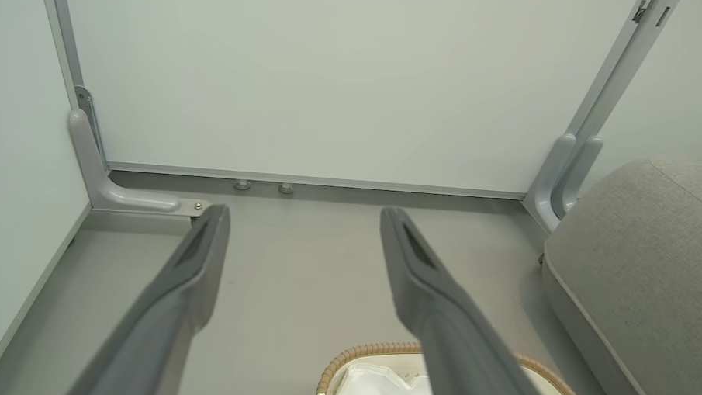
Looking through the camera, point 156,70 is about 0.671 metres away.
Looking through the camera, point 655,54 is about 0.813 metres away.
Along the camera's viewing axis, the bare floor at pixel 293,295 is 0.684 metres out.
Point 193,48 lies at roughly 0.662 metres from the camera.
Point 446,195 is at a depth of 1.045 metres.
Comparing point 416,365 with point 312,126, the nearer to the camera is point 416,365.
The camera's distance to point 340,102 comes out to 0.767 metres.
In the real scene, point 655,54 and the bare floor at pixel 293,295 are separated by 0.846 metres, point to point.
